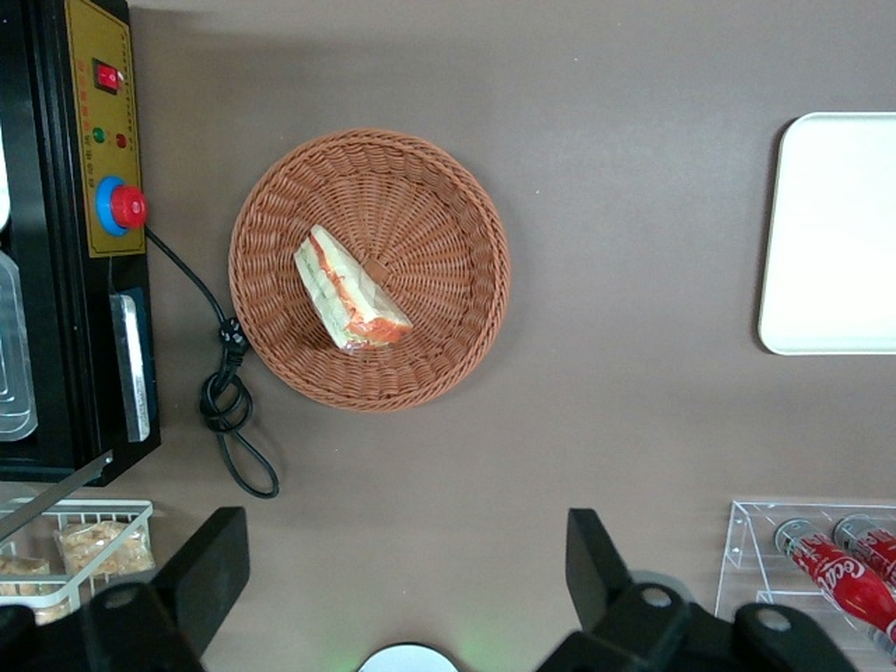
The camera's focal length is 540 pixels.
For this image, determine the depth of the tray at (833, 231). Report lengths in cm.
60.5 centimetres.
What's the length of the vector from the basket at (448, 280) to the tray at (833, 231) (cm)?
43.5 centimetres.
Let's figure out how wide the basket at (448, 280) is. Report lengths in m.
0.293 metres.
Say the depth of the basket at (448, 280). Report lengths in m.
0.605 metres.
